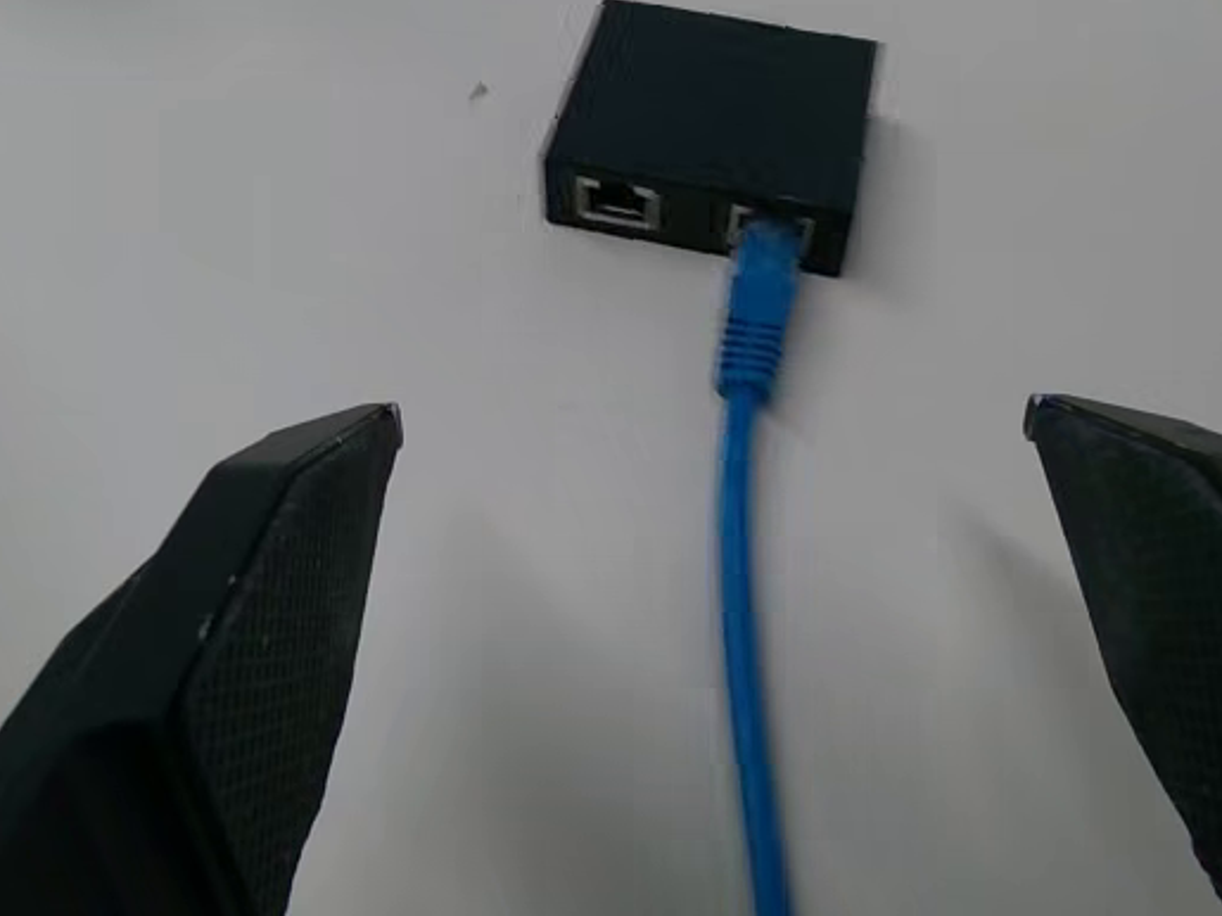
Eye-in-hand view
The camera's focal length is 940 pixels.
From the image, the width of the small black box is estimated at five centimetres.
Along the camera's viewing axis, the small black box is sixteen centimetres out.
